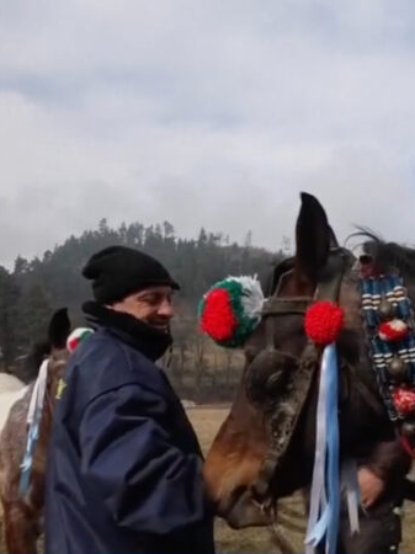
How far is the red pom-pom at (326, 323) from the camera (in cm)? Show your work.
Edge pixels: (323, 300), (323, 347)
Actual size ~ 14.3 cm
Size in the image = 347 - 300 = 47 px
Focal length ~ 860 px
Distance = focal length * actual size / size in the image = 860 * 14.3 / 47 = 261.7 cm
